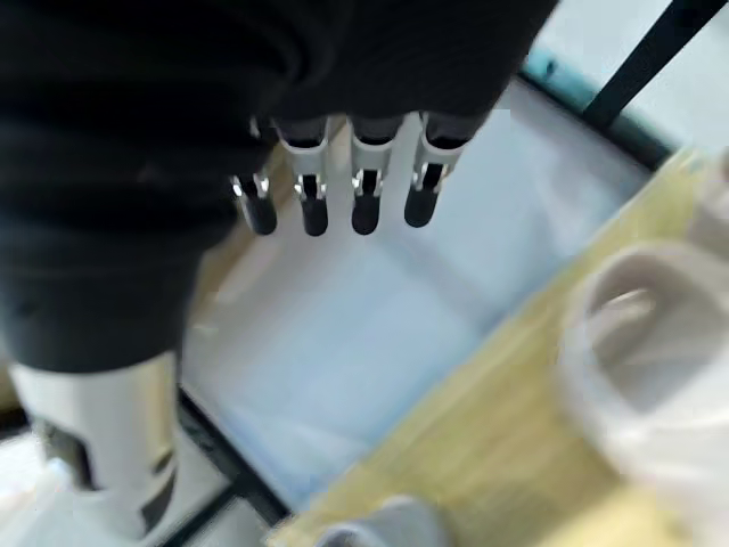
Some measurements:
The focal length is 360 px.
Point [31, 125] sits 4.1 cm from the camera.
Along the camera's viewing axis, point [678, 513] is 23.7 cm out.
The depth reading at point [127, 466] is 7.2 cm.
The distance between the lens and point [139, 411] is 6.8 cm.
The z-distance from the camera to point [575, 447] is 30.0 cm.
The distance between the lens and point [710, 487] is 21.4 cm.
